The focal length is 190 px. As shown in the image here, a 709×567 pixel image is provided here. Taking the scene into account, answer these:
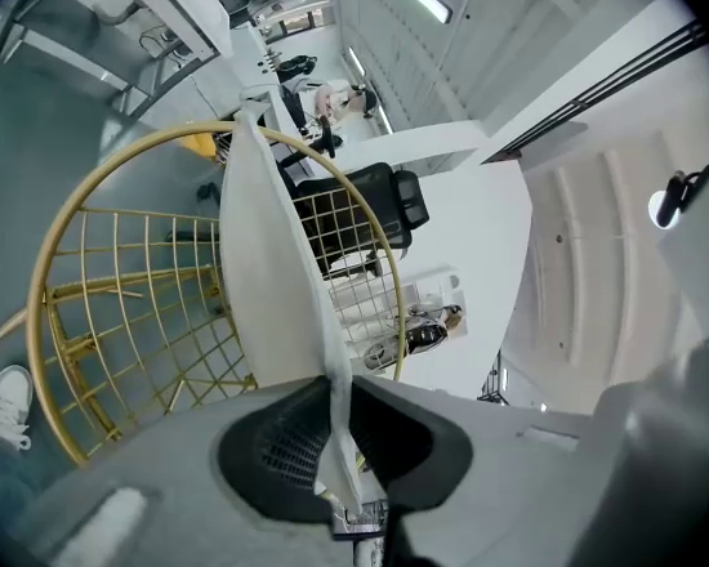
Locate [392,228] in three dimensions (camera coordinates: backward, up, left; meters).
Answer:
(-1.059, 0.302, -0.212)

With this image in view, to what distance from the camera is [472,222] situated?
2.516 meters

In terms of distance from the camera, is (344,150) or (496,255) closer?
(344,150)

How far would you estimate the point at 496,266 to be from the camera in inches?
102.87

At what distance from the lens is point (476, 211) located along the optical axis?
249.9 cm

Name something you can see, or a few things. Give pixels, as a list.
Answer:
- cushion (267, 255)

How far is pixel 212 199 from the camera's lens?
807 mm

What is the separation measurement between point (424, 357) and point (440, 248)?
1.590m

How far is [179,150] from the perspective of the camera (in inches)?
24.36

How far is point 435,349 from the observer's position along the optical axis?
9.009 feet

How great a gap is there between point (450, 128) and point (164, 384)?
8.665 feet

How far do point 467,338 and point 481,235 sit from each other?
5.017 ft

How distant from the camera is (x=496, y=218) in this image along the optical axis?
2521 mm

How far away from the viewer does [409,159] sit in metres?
1.749

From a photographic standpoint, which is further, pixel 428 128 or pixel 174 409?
pixel 428 128

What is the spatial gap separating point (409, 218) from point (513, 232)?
265.7 centimetres

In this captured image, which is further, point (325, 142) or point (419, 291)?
point (419, 291)

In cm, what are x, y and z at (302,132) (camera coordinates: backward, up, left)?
(-145.6, 136.3, 43.8)
